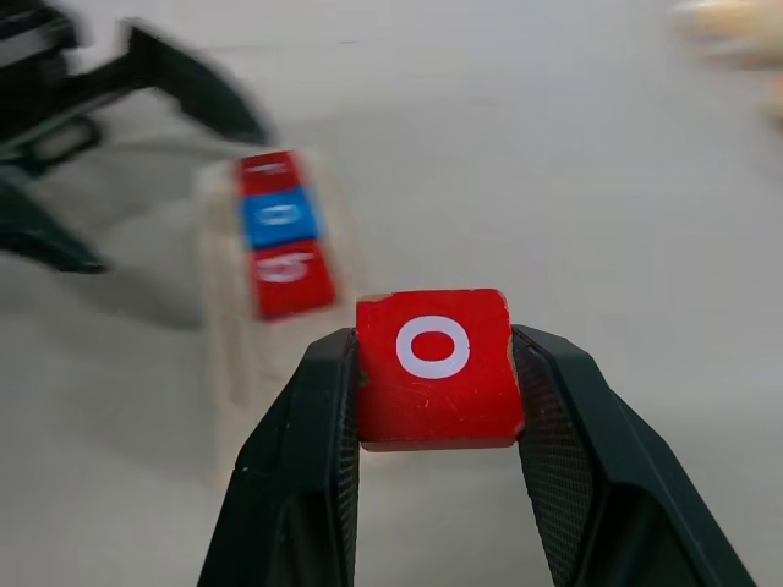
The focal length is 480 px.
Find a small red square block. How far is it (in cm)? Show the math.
Pixel: (438, 388)
Edges: (436, 292), (441, 448)
Size in pixels = √((441 − 436)² + (448 − 292)²) = 156 px
Physical size ≈ 3.1 cm
Depth = focal length × physical size / size in pixels = 480 × 3.1 / 156 = 9.5 cm
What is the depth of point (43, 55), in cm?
16.7
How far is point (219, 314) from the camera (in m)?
0.19
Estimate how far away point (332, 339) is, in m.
0.09
